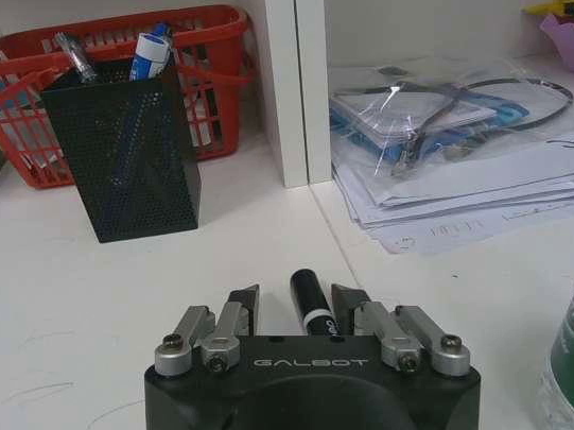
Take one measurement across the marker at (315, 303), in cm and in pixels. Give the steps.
Physical span ≈ 1.4 cm
Endpoints: (299, 310), (325, 299)
Apparent span = sqrt((325 - 299)^2 + (310 - 299)^2) = 28 px
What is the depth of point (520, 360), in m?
0.184
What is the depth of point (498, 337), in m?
0.196
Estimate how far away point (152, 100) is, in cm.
24.8
